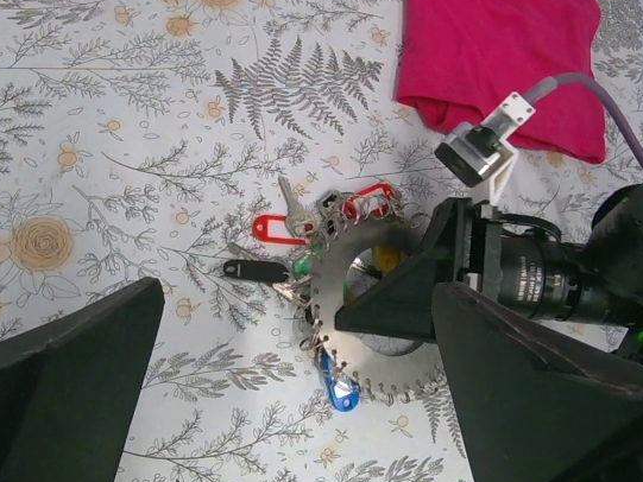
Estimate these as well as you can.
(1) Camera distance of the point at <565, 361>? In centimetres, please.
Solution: About 9 cm.
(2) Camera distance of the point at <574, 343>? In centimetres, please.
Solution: About 10 cm.
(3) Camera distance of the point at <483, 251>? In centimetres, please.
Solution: About 30 cm.
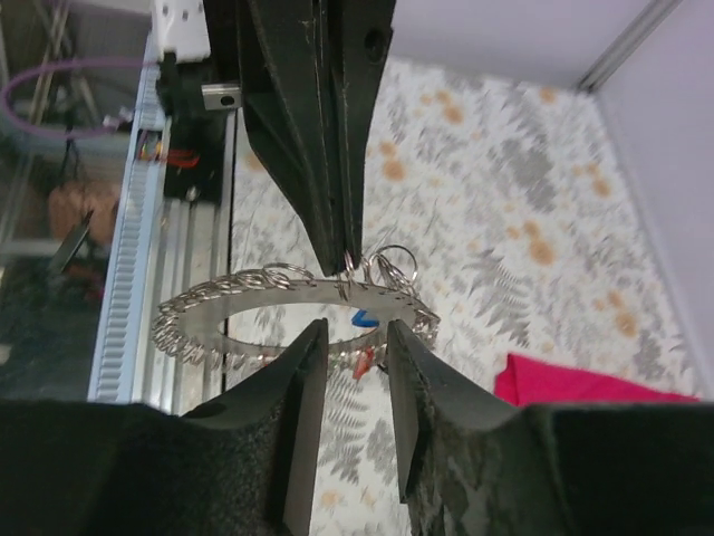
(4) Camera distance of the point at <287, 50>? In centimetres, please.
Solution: About 14 cm.
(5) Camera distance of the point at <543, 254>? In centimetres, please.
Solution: About 69 cm.
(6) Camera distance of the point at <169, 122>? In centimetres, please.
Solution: About 59 cm.
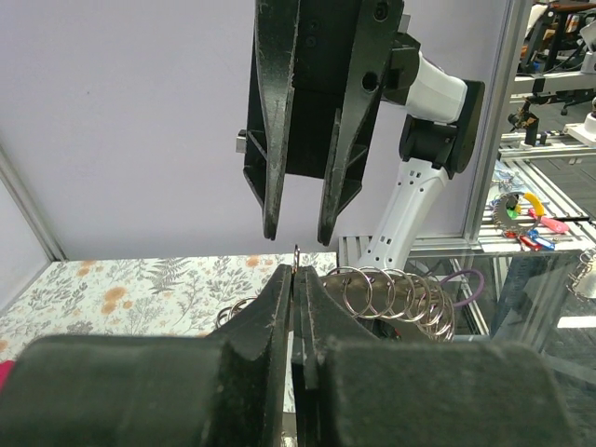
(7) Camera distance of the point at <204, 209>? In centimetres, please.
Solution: About 84 cm.
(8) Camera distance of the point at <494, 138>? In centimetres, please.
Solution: About 69 cm.
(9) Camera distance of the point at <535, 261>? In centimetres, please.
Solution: About 77 cm.
